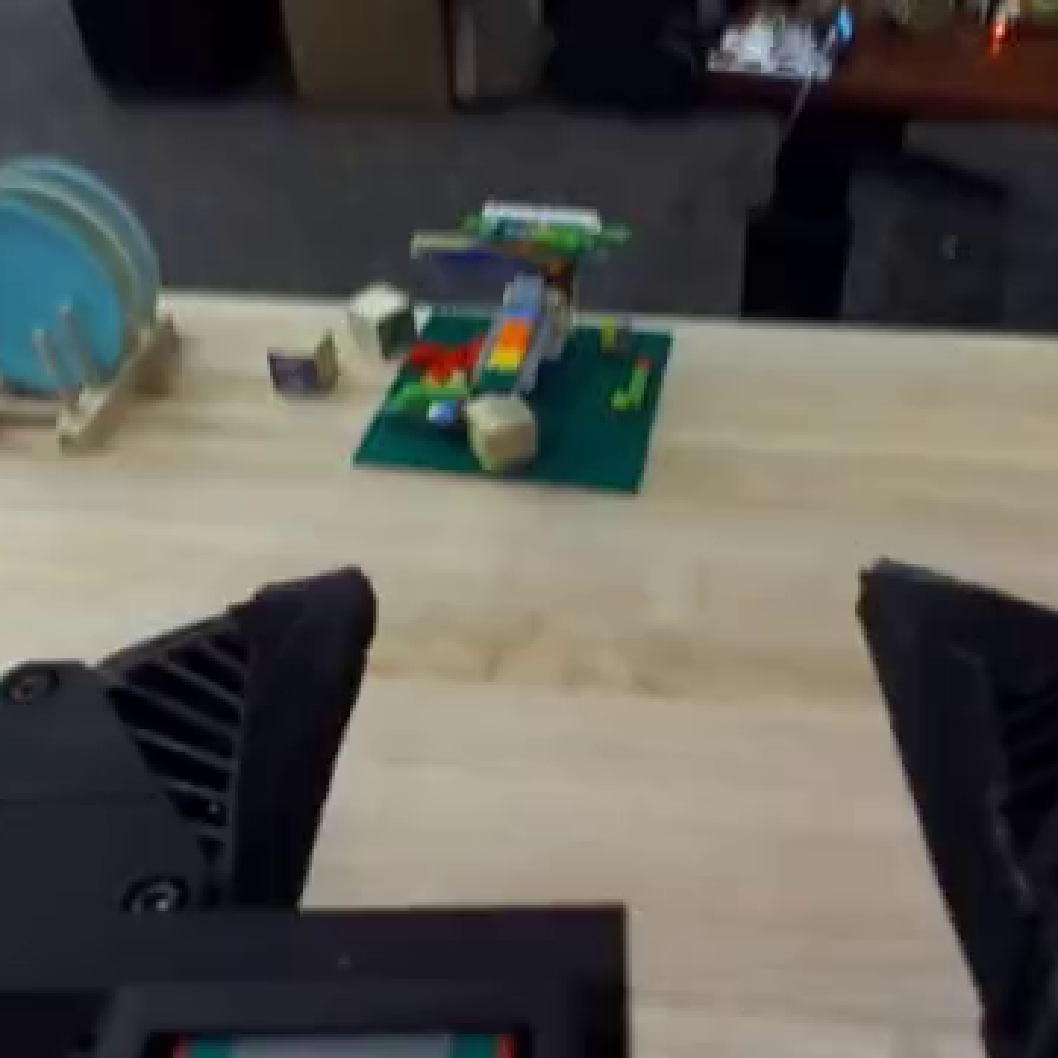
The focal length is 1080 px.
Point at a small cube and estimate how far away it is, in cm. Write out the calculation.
Pixel: (501, 427)
Edges: (501, 395), (501, 471)
Size in the image = 471 - 395 = 76 px
Actual size ≈ 4.1 cm
Depth = focal length · actual size / size in the image = 1080 · 4.1 / 76 = 58.3 cm
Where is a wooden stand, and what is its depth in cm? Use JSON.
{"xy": [77, 409], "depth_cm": 60.7}
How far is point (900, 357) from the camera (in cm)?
67.4
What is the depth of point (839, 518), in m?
0.564
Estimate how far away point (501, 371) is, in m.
0.546
